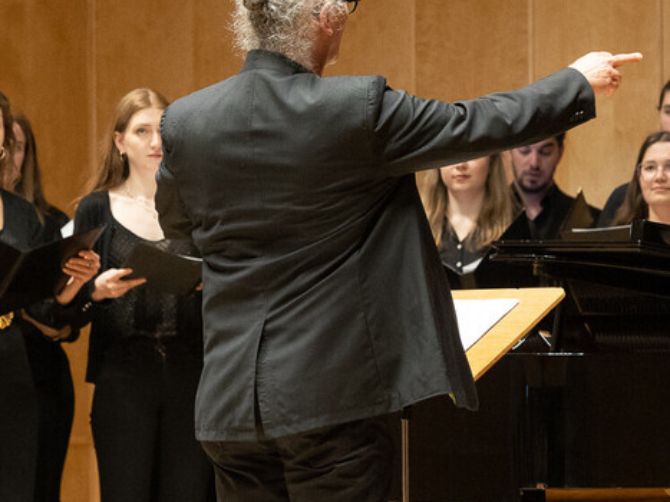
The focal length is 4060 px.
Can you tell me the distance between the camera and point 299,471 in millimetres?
5635

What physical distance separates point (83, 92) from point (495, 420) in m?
7.91

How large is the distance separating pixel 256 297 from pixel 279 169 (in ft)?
0.71

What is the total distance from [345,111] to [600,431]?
4.04ft

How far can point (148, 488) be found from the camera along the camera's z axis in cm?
970

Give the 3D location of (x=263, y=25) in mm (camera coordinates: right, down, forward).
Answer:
(-102, -321, 5768)

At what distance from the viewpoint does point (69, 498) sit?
14.1 meters

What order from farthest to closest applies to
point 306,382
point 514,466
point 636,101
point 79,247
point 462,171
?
1. point 636,101
2. point 462,171
3. point 79,247
4. point 514,466
5. point 306,382

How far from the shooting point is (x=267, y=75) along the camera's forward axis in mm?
5662

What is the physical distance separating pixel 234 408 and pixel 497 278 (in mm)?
2953

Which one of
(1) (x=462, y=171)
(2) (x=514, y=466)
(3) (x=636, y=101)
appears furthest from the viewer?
(3) (x=636, y=101)

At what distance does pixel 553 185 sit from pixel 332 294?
227 inches

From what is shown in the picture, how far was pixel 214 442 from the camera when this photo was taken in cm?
570

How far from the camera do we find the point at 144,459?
9.67 m

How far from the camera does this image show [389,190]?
18.7ft

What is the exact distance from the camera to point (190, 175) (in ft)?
18.8

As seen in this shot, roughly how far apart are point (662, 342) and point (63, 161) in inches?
280

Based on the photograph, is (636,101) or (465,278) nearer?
(465,278)

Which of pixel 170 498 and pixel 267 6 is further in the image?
pixel 170 498

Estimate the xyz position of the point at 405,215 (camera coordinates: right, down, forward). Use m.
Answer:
(0.10, -0.05, 5.72)

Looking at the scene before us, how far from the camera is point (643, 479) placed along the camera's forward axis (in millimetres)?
6532

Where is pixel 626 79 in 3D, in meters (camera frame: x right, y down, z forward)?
(0.90, -0.53, 12.47)

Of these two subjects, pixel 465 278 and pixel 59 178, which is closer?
pixel 465 278
